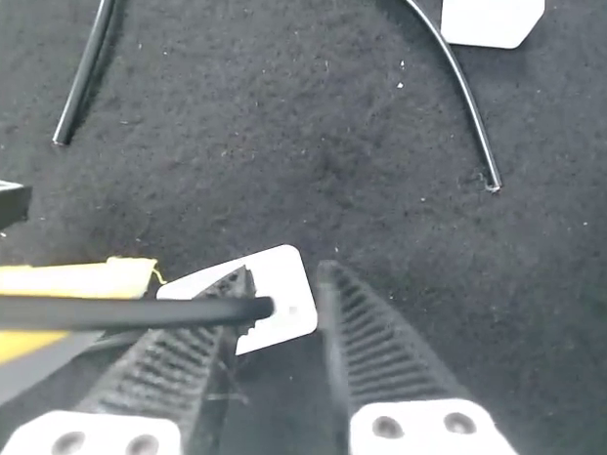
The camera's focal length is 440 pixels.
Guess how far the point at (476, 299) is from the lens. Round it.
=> 16 centimeters.
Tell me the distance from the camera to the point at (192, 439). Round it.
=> Estimated at 8 centimeters.
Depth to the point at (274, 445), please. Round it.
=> 16 centimeters from the camera.
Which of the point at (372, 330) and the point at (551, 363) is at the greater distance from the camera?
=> Farther: the point at (551, 363)
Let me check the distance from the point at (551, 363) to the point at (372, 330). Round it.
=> Around 9 centimeters.
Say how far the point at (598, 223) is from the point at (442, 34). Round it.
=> Best guess: 9 centimeters.
